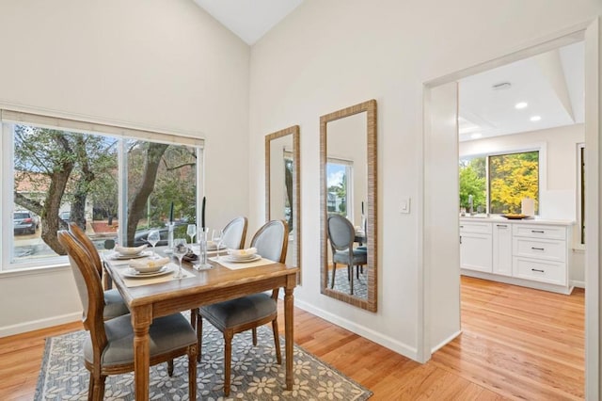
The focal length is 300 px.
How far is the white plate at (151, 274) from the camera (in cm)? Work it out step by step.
Endpoints: (122, 273), (173, 271)
Real size ≈ 28.0 cm
Size in the image = √((173 - 122)² + (273 - 271)²) = 51 px
Distance from the camera = focal length × real size / size in the image = 300 × 28.0 / 51 = 164.7 cm
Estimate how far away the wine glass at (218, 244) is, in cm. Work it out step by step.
Endpoints: (218, 231), (218, 256)
Real size ≈ 19.2 cm
Size in the image = 256 - 231 = 25 px
Distance from the camera = focal length × real size / size in the image = 300 × 19.2 / 25 = 230.4 cm
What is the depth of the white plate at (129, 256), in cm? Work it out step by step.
Endpoints: (111, 256), (152, 254)
Real size ≈ 28.6 cm
Size in the image = √((152 - 111)² + (256 - 254)²) = 41 px
Distance from the camera = focal length × real size / size in the image = 300 × 28.6 / 41 = 209.3 cm
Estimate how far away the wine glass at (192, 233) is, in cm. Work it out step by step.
Endpoints: (191, 223), (191, 243)
Real size ≈ 13.2 cm
Size in the image = 243 - 223 = 20 px
Distance from the camera = focal length × real size / size in the image = 300 × 13.2 / 20 = 198.0 cm
